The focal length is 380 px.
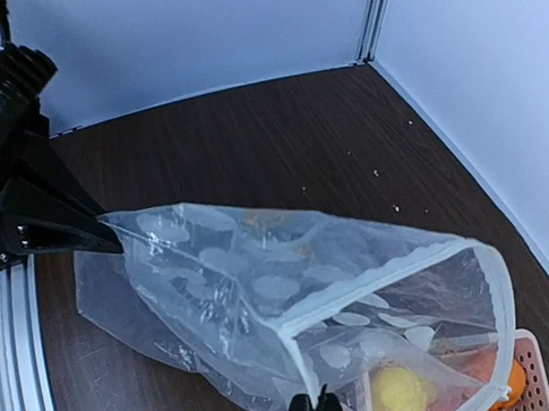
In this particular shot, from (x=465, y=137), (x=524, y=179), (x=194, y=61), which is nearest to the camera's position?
(x=524, y=179)

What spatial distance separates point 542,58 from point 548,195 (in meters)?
0.21

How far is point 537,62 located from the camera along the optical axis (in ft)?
1.44

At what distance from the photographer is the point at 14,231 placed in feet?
0.61

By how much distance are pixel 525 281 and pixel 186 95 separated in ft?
2.29

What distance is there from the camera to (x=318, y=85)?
2.397ft

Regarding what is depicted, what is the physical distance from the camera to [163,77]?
688 mm

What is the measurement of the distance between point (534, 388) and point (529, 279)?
207 millimetres

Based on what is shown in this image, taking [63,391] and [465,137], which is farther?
[465,137]

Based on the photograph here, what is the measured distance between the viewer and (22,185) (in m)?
0.17

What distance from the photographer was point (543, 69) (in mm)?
429

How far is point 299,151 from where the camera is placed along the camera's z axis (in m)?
0.61

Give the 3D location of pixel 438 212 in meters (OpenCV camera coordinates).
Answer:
(0.251, 0.010, 0.552)

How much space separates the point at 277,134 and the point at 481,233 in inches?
14.48

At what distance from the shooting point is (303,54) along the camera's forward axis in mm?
788

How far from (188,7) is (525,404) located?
0.77 m

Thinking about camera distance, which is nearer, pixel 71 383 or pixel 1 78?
pixel 1 78

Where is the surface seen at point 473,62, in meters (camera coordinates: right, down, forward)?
(0.331, -0.243, 0.555)

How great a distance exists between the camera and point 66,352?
40.2 cm

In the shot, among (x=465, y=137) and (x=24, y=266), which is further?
(x=465, y=137)

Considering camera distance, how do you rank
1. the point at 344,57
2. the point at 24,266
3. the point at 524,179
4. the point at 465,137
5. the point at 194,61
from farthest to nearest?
the point at 344,57 > the point at 194,61 > the point at 465,137 > the point at 524,179 > the point at 24,266

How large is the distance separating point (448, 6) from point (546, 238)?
0.43 metres

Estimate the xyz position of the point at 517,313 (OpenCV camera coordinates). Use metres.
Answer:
(0.338, 0.153, 0.447)
